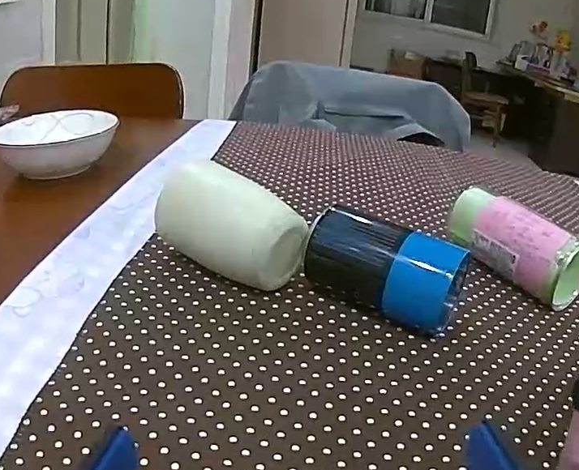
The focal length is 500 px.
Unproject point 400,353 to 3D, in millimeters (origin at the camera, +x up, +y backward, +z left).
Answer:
(-79, -325, -75)

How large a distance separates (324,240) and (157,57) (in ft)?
7.473

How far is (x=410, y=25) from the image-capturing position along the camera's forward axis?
15.664 feet

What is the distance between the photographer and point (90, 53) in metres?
2.208

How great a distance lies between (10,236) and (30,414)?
0.242m

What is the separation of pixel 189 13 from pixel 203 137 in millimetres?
1818

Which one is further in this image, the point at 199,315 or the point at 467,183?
the point at 467,183

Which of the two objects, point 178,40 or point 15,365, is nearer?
point 15,365

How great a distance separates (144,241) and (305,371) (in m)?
0.207

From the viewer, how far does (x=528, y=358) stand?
330mm

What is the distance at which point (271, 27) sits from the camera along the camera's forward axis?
148.20 inches

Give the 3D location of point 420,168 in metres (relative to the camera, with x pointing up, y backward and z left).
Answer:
(0.100, -0.707, -0.189)

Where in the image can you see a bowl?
[53, 142]

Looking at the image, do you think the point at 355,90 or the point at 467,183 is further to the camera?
the point at 355,90

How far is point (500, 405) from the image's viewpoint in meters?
0.282

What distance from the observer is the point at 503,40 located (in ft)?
15.450

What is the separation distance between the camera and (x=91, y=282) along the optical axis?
14.32 inches

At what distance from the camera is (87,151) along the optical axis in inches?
21.94
